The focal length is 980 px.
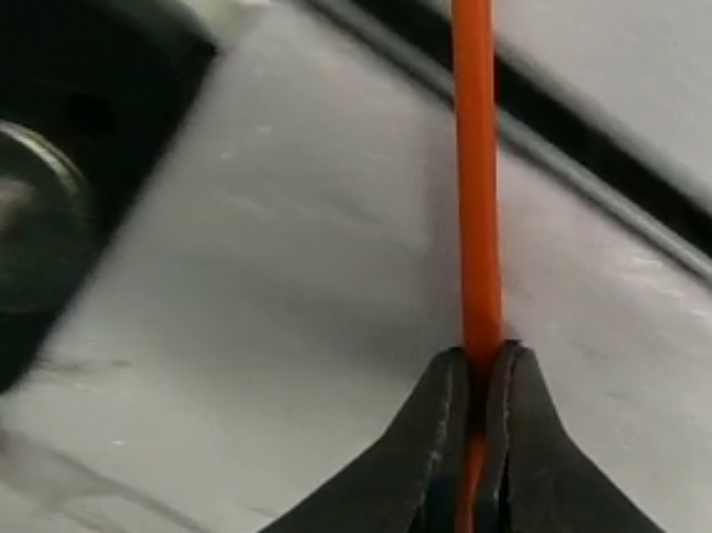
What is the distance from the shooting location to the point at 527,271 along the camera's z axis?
0.137 metres

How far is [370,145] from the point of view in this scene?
0.134 metres

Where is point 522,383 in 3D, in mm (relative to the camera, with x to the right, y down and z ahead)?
(22, 15, 126)

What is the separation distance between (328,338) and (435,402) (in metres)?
0.033

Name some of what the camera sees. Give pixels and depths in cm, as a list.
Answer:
- slim orange-red utensil [465,18]: 12.0 cm

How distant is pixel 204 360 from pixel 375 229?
3.5cm

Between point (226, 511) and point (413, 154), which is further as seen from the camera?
point (226, 511)

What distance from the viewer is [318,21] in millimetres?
127

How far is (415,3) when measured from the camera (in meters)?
0.124

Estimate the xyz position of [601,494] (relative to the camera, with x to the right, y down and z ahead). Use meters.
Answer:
(0.023, 0.021, 0.089)

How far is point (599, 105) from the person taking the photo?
4.93 inches

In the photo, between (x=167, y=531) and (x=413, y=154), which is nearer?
(x=413, y=154)

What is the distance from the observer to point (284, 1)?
12.7 centimetres

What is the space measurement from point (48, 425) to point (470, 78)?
90 millimetres

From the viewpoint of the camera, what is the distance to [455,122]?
130 mm

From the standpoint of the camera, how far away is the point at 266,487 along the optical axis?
16.5cm

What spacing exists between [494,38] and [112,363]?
78 mm

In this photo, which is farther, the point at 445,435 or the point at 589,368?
the point at 589,368
